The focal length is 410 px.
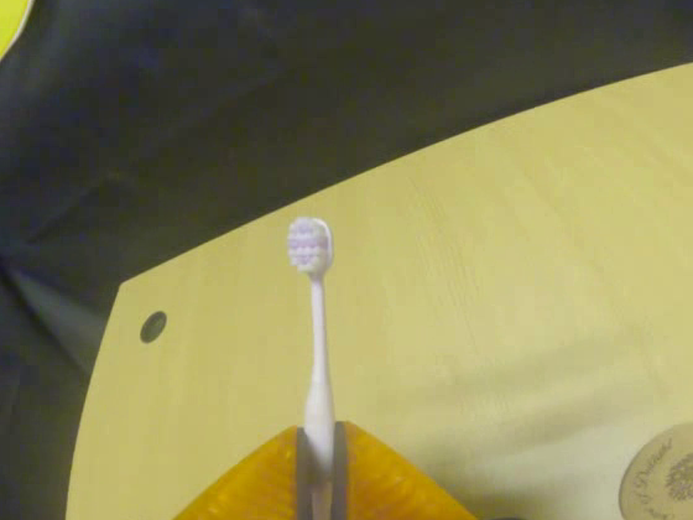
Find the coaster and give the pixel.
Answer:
[677,476]

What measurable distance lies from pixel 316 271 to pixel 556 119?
476 millimetres

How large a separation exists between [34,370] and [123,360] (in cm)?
41.3

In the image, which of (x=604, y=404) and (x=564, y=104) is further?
(x=564, y=104)

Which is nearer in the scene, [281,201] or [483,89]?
[483,89]

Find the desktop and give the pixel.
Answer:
(578, 281)

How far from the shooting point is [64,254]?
2.101ft

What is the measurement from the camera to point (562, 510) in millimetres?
191

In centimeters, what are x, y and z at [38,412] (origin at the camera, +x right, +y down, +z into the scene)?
(-75.0, 41.2, 71.9)

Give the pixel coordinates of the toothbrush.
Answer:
(317,354)

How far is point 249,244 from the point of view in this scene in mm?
596

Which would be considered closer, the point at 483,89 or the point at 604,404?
the point at 604,404

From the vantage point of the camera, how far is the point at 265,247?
578mm

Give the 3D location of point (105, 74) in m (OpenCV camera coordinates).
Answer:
(-0.276, -0.261, 0.379)

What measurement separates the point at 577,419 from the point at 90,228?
2.381 ft

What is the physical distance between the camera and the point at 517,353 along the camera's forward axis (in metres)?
0.298

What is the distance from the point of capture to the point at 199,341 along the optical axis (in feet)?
1.660

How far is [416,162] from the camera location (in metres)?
0.539

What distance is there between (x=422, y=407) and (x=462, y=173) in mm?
318

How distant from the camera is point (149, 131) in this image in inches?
18.31
